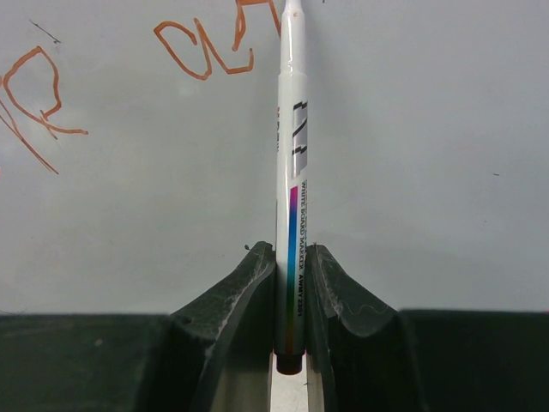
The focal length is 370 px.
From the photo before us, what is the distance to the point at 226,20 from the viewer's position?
0.450 ft

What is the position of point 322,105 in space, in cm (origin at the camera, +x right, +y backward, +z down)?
(2.0, -15.5, -4.2)

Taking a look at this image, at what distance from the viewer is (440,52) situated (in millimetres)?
139

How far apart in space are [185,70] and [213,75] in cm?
1.1

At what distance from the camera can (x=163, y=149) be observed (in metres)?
0.173

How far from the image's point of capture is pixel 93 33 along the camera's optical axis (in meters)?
0.144

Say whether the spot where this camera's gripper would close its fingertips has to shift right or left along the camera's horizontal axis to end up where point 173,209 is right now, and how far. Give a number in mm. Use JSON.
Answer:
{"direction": "left", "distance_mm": 58}

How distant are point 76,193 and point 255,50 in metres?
0.117

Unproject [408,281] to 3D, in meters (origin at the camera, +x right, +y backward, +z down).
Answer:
(0.081, -0.218, 0.045)

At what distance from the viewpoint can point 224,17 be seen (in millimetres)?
137

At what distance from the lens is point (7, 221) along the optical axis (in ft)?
0.682

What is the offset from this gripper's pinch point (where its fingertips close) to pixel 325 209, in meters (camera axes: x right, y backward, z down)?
(0.020, -0.039, -0.016)

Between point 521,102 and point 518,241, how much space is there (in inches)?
3.30

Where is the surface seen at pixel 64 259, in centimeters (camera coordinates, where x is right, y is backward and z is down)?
(-12.1, -22.3, 3.1)

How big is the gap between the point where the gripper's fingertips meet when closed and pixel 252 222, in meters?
0.051

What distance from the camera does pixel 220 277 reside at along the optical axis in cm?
22.3

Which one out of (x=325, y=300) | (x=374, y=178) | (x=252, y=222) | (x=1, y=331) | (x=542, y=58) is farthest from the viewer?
(x=252, y=222)

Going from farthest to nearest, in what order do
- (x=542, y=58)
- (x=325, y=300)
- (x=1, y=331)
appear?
(x=542, y=58) > (x=325, y=300) > (x=1, y=331)

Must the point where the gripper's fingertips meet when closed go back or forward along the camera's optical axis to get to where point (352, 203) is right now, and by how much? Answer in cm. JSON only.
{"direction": "forward", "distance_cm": 3.6}

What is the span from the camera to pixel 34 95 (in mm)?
162

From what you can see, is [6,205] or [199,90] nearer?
[199,90]

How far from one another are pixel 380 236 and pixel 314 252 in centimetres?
8.4

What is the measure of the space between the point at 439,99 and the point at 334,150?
0.048 metres

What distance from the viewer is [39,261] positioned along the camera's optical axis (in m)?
0.225

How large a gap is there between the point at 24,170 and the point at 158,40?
9.9 centimetres

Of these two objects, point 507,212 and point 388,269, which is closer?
point 507,212

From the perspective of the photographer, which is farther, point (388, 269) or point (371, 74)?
point (388, 269)
